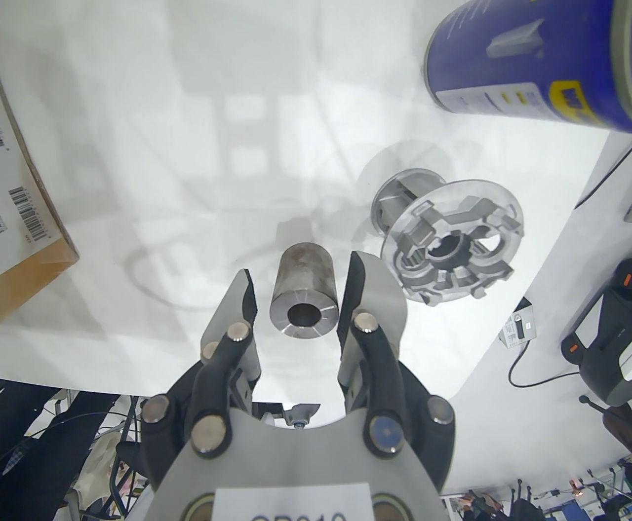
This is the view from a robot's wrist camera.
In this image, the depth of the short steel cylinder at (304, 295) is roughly 5 inches.
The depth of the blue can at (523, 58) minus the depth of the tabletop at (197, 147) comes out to -3 inches.
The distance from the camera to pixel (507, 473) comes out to 67 inches.
